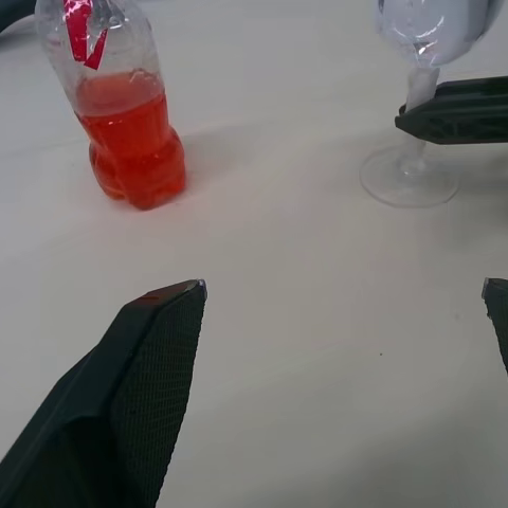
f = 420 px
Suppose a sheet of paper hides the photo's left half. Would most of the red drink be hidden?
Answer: yes
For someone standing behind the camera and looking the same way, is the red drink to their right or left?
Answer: left
